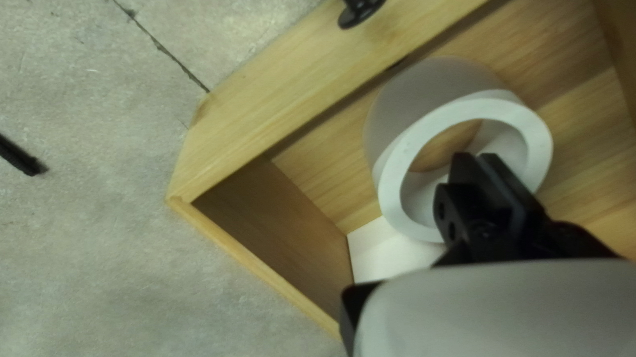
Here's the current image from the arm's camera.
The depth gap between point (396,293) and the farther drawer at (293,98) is 3.5 cm.
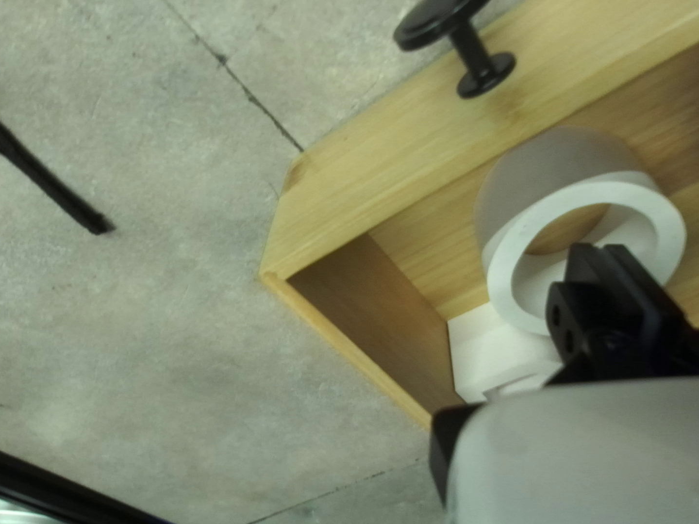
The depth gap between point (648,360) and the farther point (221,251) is 12.9 cm.
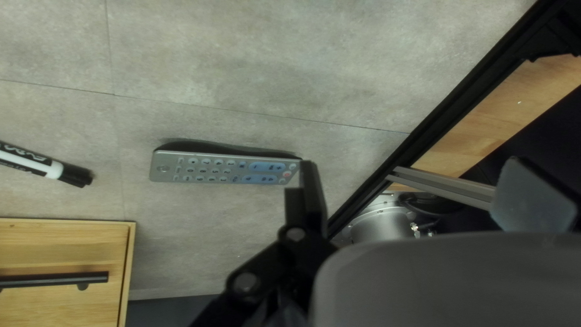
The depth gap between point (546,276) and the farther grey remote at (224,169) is 25.0 cm.
